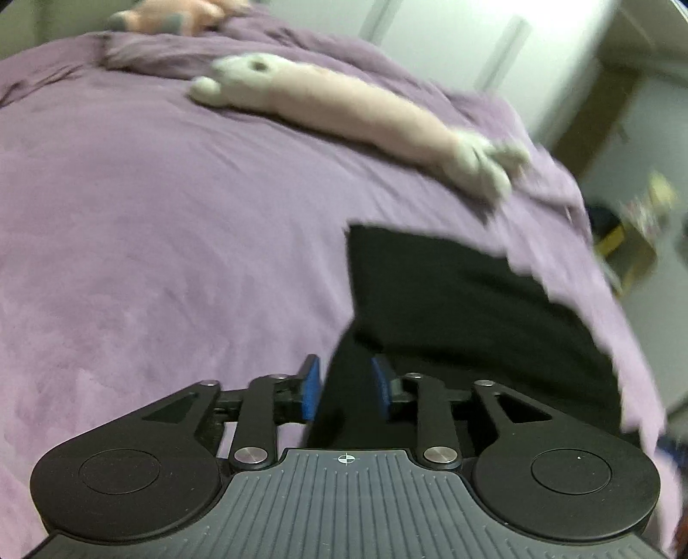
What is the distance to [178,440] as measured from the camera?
2.40 inches

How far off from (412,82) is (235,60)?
0.569 meters

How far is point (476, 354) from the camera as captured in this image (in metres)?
0.284

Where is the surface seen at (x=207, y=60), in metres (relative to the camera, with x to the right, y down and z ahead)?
(-0.314, -0.512, 0.555)

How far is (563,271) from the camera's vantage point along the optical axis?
564mm

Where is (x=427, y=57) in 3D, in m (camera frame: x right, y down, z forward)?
(0.515, -1.418, 1.600)

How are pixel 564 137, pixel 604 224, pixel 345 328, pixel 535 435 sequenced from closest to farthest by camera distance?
pixel 535 435 < pixel 345 328 < pixel 604 224 < pixel 564 137

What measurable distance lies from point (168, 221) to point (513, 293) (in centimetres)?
41.8

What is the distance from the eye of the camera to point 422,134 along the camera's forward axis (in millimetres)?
545

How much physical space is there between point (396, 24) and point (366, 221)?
188.8 cm

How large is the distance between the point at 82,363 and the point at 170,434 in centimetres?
15.4

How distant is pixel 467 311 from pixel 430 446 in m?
0.287

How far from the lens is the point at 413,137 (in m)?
0.545

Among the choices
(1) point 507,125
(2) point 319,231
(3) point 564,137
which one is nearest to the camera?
(2) point 319,231

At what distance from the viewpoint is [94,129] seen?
1.077ft

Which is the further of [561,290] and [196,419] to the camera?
[561,290]

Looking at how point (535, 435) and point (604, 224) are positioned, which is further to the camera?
point (604, 224)

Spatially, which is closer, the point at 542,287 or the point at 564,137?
the point at 542,287

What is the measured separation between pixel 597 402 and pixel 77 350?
1.783 ft

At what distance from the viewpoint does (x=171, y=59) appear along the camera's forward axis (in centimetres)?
53.0

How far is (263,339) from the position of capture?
22.5 centimetres

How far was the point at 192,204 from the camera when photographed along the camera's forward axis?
299 mm

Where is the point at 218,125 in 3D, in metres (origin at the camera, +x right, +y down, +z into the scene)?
(-0.208, -0.261, 0.454)
